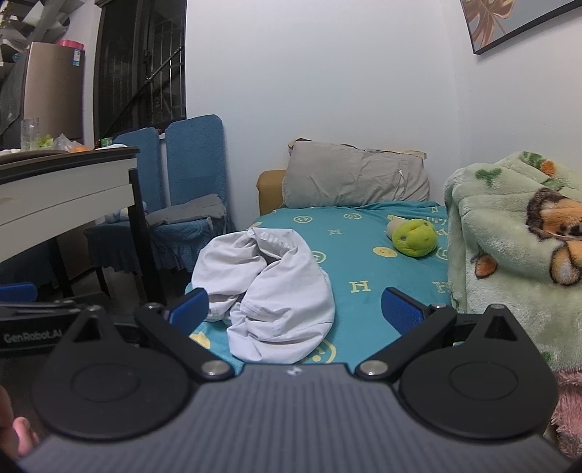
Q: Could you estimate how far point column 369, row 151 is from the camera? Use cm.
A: 122 cm
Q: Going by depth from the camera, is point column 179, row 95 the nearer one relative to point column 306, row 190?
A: no
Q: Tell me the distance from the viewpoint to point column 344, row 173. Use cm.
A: 117 cm
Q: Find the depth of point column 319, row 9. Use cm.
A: 114 cm
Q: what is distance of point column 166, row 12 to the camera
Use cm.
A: 129 cm
